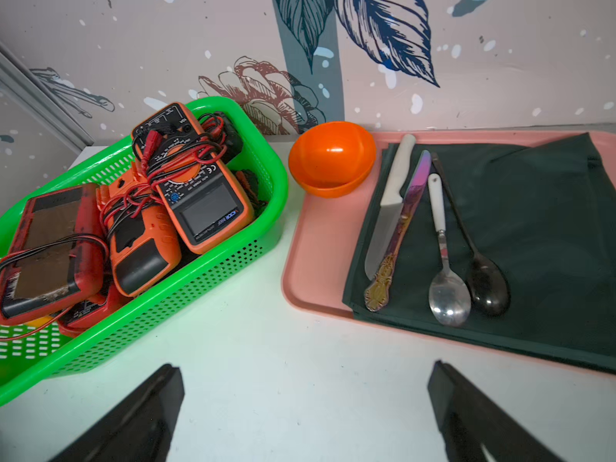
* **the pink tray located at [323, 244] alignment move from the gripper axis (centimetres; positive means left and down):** [-2.4, 7.9]
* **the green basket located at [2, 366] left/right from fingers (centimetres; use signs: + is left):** 31.5
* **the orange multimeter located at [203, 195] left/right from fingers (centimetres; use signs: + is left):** 11.4
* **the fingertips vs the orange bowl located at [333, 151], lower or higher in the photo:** lower
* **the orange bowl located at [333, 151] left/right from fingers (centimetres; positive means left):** -4.1
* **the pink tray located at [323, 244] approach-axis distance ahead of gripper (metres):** 0.228
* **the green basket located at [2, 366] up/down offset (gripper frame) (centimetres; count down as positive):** 15.3
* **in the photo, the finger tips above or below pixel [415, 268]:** below
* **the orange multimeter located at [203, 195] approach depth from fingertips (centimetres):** 21.1
